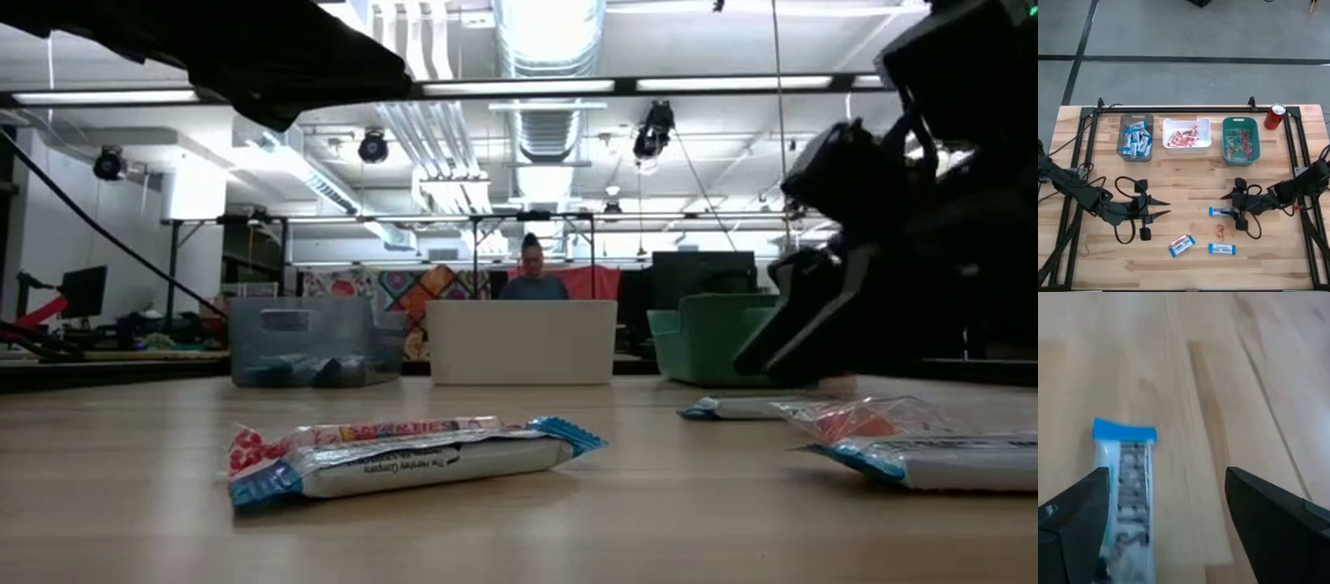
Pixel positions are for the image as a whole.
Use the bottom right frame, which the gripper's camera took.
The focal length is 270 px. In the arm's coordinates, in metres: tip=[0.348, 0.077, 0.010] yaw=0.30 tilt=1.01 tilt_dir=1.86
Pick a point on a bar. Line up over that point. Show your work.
Bar: at (1127, 487)
Going straight down, the gripper lands at: (1169, 502)
Offset right in the image: about -0.020 m
Offset up in the image: about 0.004 m
Image right, in the arm's axes = (cos(yaw), sin(yaw)) = (cos(0.30), sin(0.30)) = (0.955, 0.296)
Image up, in the arm's axes = (-sin(yaw), cos(yaw)) = (-0.296, 0.955)
Move = offset right * image right + offset up * image up = -0.020 * (0.955, 0.296) + 0.004 * (-0.296, 0.955) = (-0.020, -0.002) m
Goal = tip + move = (0.348, 0.077) + (-0.020, -0.002) = (0.328, 0.075) m
Distance to move = sqrt((-0.020)^2 + (-0.002)^2) = 0.02010 m
Lined up already (within 0.02 m)? 0.02010 >= 0.02, so no
